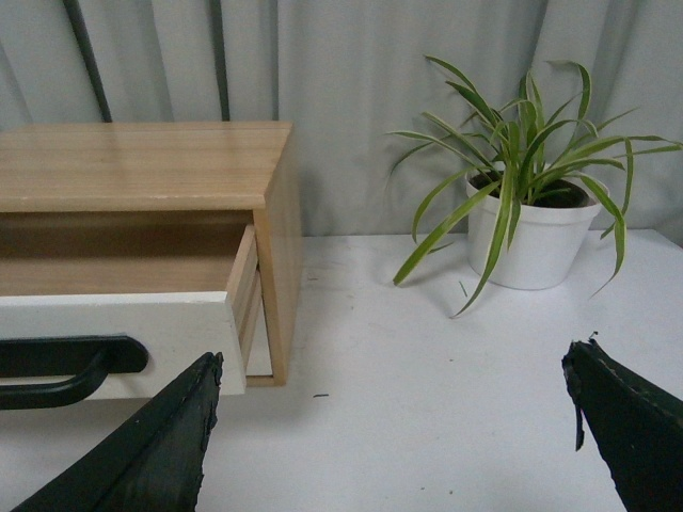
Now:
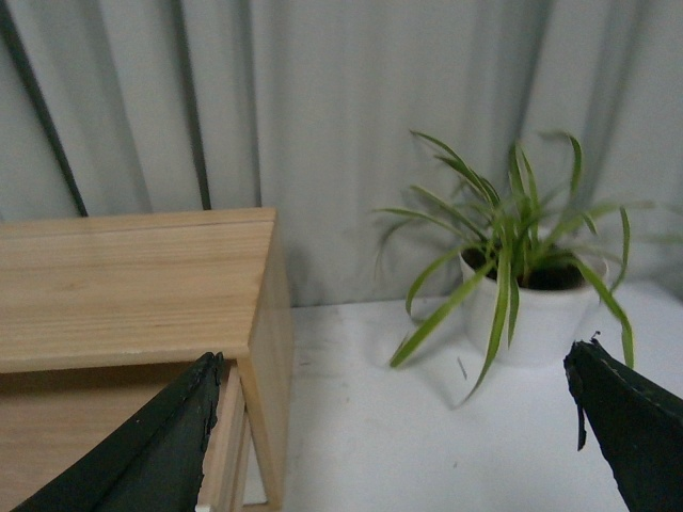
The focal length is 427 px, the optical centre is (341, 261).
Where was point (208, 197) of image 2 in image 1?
[228, 114]
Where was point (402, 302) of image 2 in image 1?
[409, 234]
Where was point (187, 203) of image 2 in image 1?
[208, 117]
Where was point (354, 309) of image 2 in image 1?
[362, 240]
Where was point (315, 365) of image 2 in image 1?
[322, 280]
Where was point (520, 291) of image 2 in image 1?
[522, 206]
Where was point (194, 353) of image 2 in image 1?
[215, 201]
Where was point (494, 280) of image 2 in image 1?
[497, 196]
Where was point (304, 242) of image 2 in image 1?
[317, 167]
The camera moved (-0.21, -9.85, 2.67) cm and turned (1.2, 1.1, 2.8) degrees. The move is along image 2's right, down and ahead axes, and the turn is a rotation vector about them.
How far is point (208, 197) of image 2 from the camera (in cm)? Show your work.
Match in image 1: (228, 114)
Lens distortion: small
Corrected for the turn = (228, 114) rotated by (-1.2, -1.1, -2.8) degrees = (213, 129)
Disparity in y = 129 - 197 = -68 px
Pixels from centre = 129 - 261 = -132 px
Depth = (focal length * move down - pixels from centre * move ahead) / disparity = (427 * (-9.85) - (-132) * 2.67) / (-68) = (-4205.95 - (-352.44)) / (-68) = -3853.51 / (-68) = 56.7 cm
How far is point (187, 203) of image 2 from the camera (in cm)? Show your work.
Match in image 1: (208, 117)
Lens distortion: small
Corrected for the turn = (208, 117) rotated by (-1.2, -1.1, -2.8) degrees = (193, 133)
Disparity in y = 133 - 203 = -70 px
Pixels from centre = 133 - 261 = -128 px
Depth = (focal length * move down - pixels from centre * move ahead) / disparity = (427 * (-9.85) - (-128) * 2.67) / (-70) = (-4205.95 - (-341.76)) / (-70) = -3864.19 / (-70) = 55.2 cm
